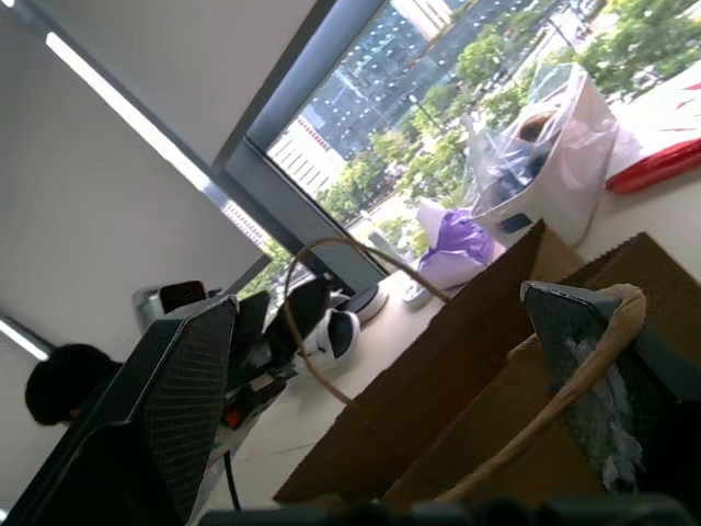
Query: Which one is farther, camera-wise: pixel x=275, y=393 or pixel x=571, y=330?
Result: Pixel x=275, y=393.
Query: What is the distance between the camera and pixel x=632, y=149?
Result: 48.7 cm.
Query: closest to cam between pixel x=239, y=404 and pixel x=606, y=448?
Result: Pixel x=606, y=448.
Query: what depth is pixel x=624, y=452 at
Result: 7.0 cm.
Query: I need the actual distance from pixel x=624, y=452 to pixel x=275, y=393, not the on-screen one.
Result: 25.5 cm.
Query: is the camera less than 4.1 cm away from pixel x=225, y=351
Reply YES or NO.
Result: NO.
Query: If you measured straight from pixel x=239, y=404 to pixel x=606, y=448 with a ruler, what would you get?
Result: 24.1 cm.
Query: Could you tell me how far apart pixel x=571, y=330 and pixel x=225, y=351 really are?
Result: 7.3 cm.
